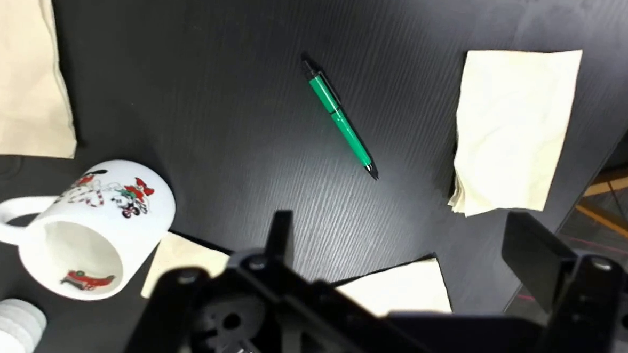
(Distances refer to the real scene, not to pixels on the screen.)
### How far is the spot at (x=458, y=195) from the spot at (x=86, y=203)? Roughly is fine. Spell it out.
Three hundred forty-five millimetres.

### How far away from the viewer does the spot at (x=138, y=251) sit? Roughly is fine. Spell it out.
Three hundred fifty-four millimetres.

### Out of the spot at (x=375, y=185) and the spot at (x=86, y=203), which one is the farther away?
The spot at (x=375, y=185).

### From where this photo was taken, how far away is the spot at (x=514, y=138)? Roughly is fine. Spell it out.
Three hundred eighty millimetres.

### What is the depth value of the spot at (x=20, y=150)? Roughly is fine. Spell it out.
Four hundred two millimetres.

